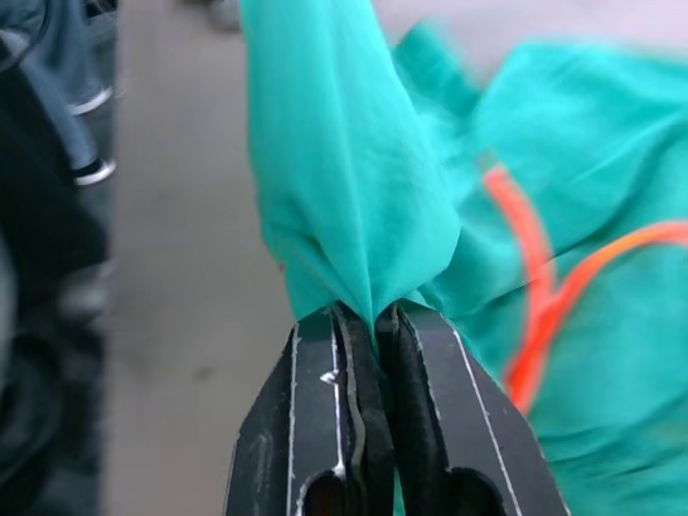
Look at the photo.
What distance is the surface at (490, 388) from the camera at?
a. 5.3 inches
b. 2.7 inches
b
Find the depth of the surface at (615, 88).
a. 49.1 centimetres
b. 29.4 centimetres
b
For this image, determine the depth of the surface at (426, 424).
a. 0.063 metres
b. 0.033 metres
a
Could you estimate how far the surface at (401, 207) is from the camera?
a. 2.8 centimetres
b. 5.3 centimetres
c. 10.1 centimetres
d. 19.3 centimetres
c
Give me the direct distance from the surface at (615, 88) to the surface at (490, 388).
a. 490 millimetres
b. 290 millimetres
b
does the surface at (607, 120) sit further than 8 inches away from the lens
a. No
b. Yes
b
